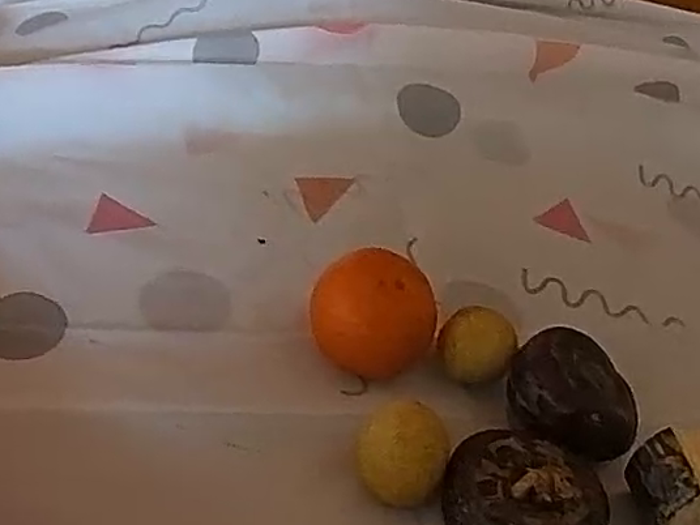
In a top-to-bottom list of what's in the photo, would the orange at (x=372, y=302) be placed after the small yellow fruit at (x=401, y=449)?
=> no
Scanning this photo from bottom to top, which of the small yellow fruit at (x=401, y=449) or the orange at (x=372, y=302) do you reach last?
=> the orange
